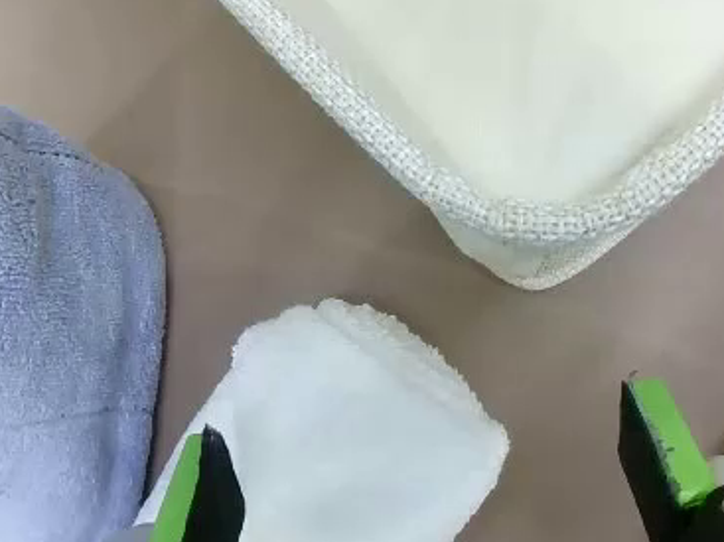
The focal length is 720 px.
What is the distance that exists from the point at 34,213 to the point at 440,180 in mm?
129

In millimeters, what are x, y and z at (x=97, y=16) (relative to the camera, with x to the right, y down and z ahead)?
(-114, -109, 281)

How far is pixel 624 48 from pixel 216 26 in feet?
0.514

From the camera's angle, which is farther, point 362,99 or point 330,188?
point 330,188

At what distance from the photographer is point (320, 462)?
18.1 centimetres

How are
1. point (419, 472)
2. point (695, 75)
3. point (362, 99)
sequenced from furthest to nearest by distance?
point (695, 75) > point (419, 472) > point (362, 99)

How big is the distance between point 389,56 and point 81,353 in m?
0.148

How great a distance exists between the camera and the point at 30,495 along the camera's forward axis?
0.709 ft

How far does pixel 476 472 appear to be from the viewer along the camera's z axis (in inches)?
7.32

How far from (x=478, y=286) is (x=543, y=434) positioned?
2.24 inches

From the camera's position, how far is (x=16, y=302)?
0.596 feet

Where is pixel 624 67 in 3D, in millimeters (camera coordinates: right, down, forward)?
(92, -69, 231)

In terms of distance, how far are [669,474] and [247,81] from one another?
0.214 meters

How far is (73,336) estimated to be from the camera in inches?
8.24

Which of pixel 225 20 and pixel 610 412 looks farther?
pixel 225 20

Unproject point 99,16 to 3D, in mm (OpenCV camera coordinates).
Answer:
(-113, -108, 280)

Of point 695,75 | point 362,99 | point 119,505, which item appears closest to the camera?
point 362,99

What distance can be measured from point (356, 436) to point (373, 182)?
105mm

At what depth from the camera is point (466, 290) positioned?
24.6 cm

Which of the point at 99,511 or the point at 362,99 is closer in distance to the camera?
the point at 362,99

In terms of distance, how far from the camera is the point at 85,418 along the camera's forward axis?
0.224 metres

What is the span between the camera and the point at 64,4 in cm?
28.5

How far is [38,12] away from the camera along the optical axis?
28.8 centimetres
